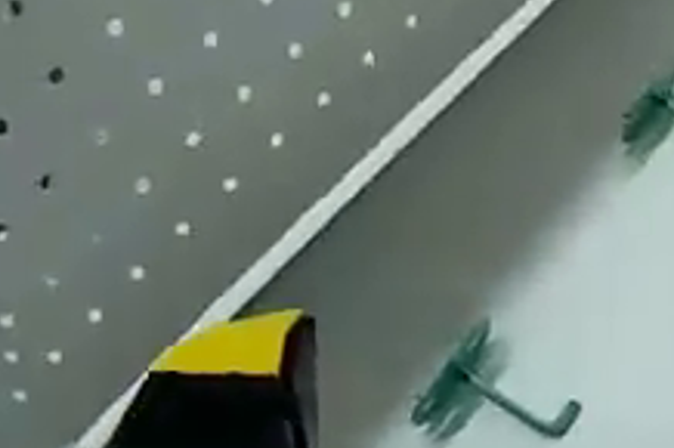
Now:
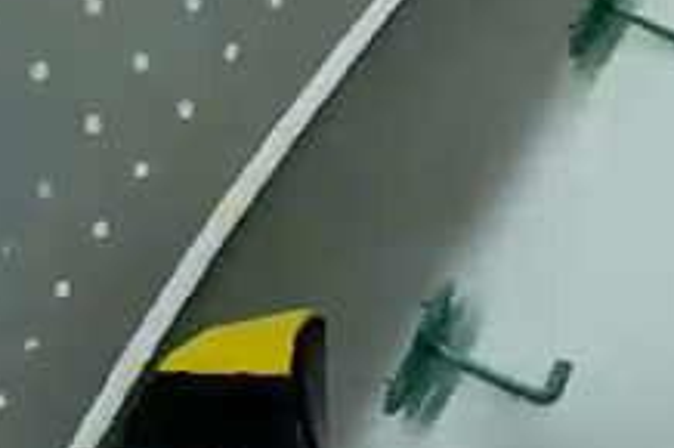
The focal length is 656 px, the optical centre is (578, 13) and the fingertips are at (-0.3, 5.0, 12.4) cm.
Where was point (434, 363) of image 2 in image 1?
[462, 388]
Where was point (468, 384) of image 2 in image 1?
[488, 410]
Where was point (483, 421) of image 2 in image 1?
[500, 447]
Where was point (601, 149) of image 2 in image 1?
[639, 230]
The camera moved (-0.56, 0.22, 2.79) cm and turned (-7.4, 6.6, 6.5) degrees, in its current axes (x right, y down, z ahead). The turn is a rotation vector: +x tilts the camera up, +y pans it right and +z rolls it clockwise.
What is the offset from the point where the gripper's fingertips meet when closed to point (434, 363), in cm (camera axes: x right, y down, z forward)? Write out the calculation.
Same point in image 1: (462, 388)
Lens distortion: too large to triangulate
Estimated depth ≈ 16.9 cm
Right of the camera ≈ -4.2 cm
Down from the camera ≈ 10.3 cm
From the fingertips = (right, down, depth) − fingertips = (-4.2, 10.3, 16.9) − (-0.3, 5.0, 12.4) = (-3.9, 5.3, 4.5) cm
Between the fingers? no
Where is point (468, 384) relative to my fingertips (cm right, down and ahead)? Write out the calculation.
Same point in image 1: (488, 410)
Lens distortion: too large to triangulate
Estimated depth ≈ 16.6 cm
Right of the camera ≈ -3.2 cm
Down from the camera ≈ 10.7 cm
From the fingertips = (right, down, depth) − fingertips = (-3.2, 10.7, 16.6) − (-0.3, 5.0, 12.4) = (-2.9, 5.7, 4.2) cm
Between the fingers? no
